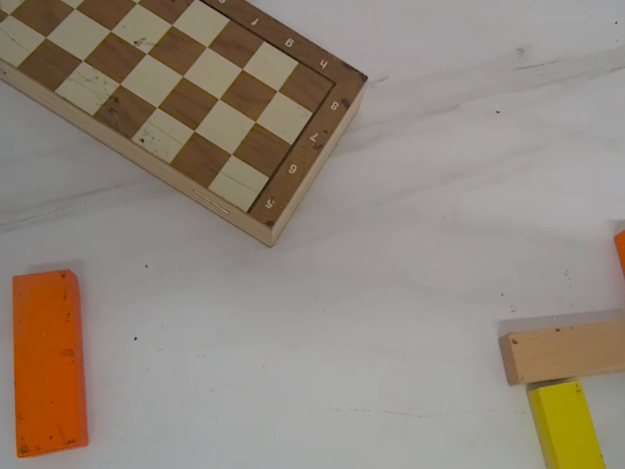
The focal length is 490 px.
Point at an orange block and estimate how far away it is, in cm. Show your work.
Location: (49, 371)
Endpoints: (46, 272), (52, 450)
Size in the image = √((52 - 46)² + (450 - 272)²) = 178 px
Physical size ≈ 8.7 cm
Distance from the camera = focal length × physical size / size in the image = 490 × 8.7 / 178 = 23.9 cm
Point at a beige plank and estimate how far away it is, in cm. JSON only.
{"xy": [584, 350], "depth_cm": 30.4}
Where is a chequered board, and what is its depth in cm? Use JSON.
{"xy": [112, 27], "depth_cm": 29.5}
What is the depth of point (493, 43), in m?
0.384
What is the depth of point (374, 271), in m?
0.311
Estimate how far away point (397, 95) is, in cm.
35.4
